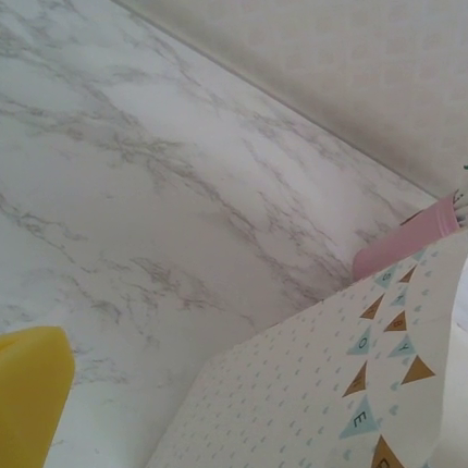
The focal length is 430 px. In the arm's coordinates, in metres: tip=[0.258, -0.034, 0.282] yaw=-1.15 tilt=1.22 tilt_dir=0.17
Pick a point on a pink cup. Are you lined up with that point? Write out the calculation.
Pink cup: at (433, 222)
Where the gripper would land if it went straight down: (55, 464)
Offset right in the picture ≈ 0.283 m
Offset up in the picture ≈ 0.239 m
Picture right, in the arm's axes = (cos(yaw), sin(yaw)) = (cos(-1.15), sin(-1.15)) = (0.408, -0.913)
Picture up, in the arm's axes = (-sin(yaw), cos(yaw)) = (0.913, 0.408)
Move = offset right * picture right + offset up * picture up = 0.283 * (0.408, -0.913) + 0.239 * (0.913, 0.408) = (0.334, -0.161) m
Target = tip + move = (0.258, -0.034) + (0.334, -0.161) = (0.592, -0.195) m
Length of the move = sqrt(0.334^2 + (-0.161)^2) = 0.371 m
Lined up (within 0.02 m)? 0.371 >= 0.02, so no
